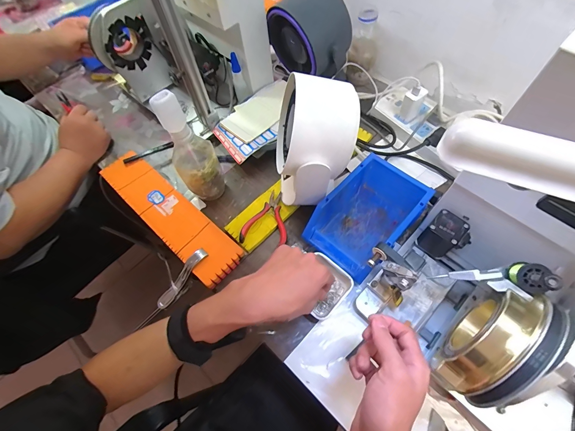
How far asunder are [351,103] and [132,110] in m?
0.62

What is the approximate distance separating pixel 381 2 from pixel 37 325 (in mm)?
1150

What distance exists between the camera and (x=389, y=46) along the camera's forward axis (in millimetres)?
628

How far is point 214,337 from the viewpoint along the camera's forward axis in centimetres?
32.1

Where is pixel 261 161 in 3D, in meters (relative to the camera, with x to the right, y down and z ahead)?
(-0.056, -0.117, 0.618)

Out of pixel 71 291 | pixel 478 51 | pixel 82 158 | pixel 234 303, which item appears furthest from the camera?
pixel 71 291

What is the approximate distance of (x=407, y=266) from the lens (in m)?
0.34

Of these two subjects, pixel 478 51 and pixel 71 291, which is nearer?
pixel 478 51

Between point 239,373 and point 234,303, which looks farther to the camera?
point 239,373

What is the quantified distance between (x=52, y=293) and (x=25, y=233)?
313 mm

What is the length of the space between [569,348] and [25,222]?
779mm

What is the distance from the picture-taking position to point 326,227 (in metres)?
0.51

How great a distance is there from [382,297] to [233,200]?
325mm

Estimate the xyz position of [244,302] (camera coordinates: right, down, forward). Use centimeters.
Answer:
(-4.8, 9.6, 31.5)

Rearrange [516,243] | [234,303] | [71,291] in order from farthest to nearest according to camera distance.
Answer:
[71,291], [516,243], [234,303]

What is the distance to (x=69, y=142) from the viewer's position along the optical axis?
2.089ft

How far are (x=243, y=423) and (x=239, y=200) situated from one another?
383 millimetres

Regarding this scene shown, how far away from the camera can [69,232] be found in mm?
659

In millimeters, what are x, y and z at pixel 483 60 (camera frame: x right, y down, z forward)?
(357, -282, 519)

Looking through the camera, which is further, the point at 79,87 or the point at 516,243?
the point at 79,87

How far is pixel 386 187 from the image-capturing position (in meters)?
0.52

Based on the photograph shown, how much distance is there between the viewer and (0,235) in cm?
47.7

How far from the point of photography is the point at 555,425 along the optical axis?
1.135 ft
